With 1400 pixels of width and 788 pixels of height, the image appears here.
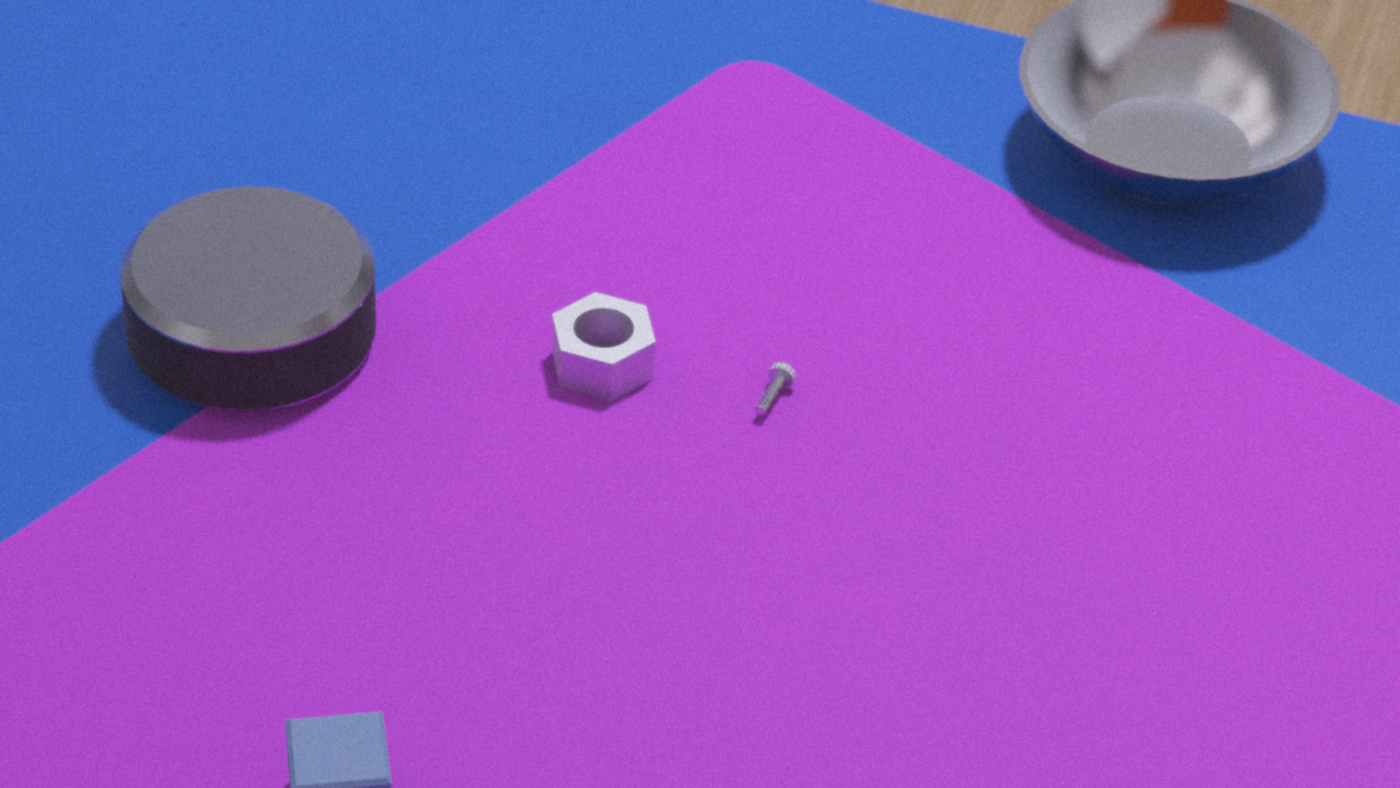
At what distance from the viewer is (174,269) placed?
115.8 centimetres

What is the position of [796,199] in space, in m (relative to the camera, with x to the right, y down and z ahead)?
(0.035, -0.070, 1.255)

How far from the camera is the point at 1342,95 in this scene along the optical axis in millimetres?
2553

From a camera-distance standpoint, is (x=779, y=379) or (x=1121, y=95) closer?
(x=779, y=379)

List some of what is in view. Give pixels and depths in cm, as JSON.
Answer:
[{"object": "bowl", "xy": [1178, 95], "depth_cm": 130.3}, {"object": "nut", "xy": [607, 330], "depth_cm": 118.7}]

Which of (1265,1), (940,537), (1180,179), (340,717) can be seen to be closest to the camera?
(340,717)

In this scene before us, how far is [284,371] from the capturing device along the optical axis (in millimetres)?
1145

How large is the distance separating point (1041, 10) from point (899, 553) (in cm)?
154.7

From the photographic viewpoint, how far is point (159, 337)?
1.14m

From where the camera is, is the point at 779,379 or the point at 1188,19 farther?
the point at 1188,19

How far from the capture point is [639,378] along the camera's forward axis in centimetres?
117.4

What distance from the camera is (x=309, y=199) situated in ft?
3.90

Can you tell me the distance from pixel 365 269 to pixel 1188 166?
0.31m

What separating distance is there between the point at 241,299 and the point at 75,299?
0.08 meters

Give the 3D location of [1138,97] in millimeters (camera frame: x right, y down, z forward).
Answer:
(165, -111, 1303)

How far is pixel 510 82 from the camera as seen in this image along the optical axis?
1.30 metres

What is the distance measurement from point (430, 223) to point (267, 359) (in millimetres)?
119

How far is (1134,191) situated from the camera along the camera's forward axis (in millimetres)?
1235
